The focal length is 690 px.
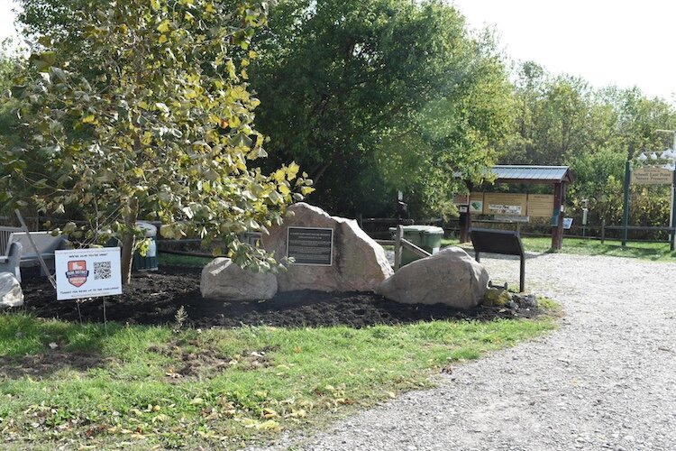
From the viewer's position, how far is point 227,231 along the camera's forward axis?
7.54 meters

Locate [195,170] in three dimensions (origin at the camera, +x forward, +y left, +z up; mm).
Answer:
(6883, 1432, 546)

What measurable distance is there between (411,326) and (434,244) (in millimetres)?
6426

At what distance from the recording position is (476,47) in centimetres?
2056

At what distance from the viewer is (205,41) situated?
8852 millimetres

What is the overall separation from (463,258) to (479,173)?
467 inches

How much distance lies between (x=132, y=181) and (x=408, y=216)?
63.6 ft

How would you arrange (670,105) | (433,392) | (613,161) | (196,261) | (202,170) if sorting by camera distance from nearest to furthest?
(433,392) → (202,170) → (196,261) → (613,161) → (670,105)

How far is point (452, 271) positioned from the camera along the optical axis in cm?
960

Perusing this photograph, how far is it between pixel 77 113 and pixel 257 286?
339cm

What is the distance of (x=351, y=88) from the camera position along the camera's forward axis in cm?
1716

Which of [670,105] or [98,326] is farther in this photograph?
[670,105]

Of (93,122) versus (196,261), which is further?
(196,261)

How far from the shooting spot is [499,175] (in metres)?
22.2

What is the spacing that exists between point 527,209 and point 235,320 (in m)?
15.3

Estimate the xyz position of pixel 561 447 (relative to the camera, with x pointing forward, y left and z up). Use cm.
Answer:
(468, -152, -151)

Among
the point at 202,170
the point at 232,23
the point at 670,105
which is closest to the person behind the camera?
the point at 202,170

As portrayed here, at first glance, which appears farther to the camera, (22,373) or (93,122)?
(93,122)

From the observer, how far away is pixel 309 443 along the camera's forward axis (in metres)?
4.68

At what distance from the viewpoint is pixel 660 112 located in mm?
50875

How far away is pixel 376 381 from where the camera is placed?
19.7ft

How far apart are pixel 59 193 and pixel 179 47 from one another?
4.29 m

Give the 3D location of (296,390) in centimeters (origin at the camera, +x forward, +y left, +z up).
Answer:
(568, 35, -136)
